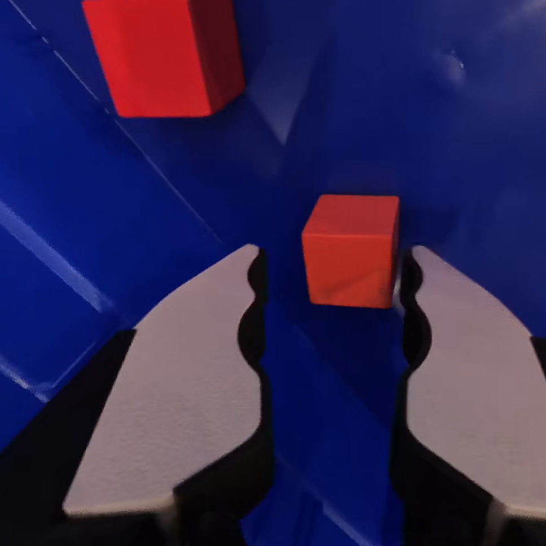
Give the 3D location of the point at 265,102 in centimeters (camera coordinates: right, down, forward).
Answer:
(-0.1, -5.0, 13.4)

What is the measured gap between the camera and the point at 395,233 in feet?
0.42

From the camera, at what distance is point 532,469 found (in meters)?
0.06

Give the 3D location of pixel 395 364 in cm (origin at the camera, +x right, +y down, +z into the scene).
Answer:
(5.0, 3.7, 17.7)

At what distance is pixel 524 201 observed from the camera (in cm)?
12.5

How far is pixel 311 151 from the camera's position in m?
0.14

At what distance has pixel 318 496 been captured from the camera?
157 millimetres

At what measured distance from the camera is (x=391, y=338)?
0.17m

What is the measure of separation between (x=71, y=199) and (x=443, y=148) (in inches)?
4.11

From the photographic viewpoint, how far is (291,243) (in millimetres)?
160

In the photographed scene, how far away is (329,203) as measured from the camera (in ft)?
0.45

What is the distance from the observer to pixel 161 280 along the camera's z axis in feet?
0.48

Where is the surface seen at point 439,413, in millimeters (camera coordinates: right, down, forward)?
(28, 23, 72)
